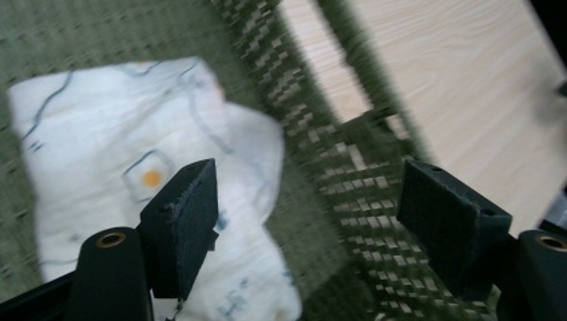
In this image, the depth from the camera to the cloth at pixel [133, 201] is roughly 16.5 centimetres.
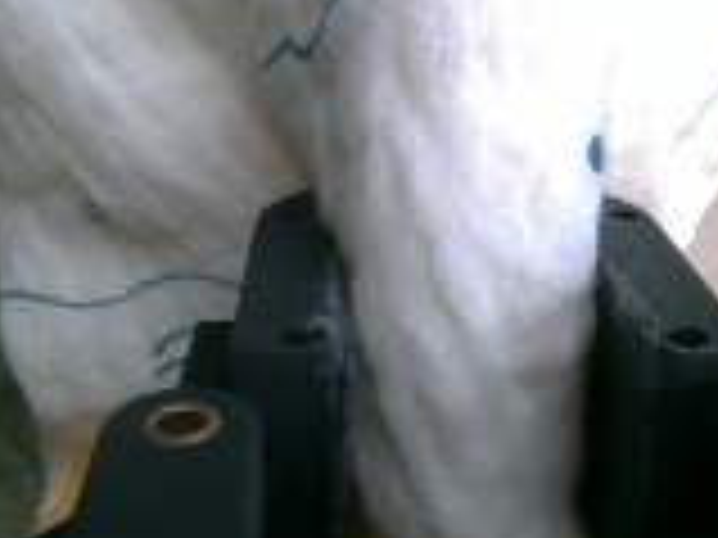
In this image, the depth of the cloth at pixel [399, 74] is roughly 8.4 centimetres.
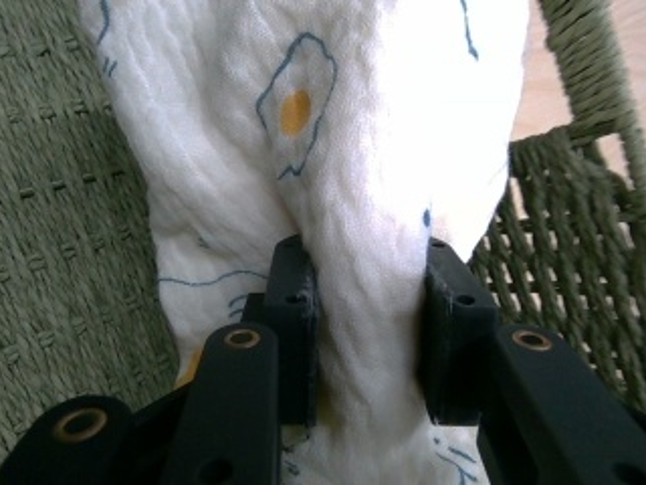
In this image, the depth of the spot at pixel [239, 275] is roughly 11.6 centimetres.
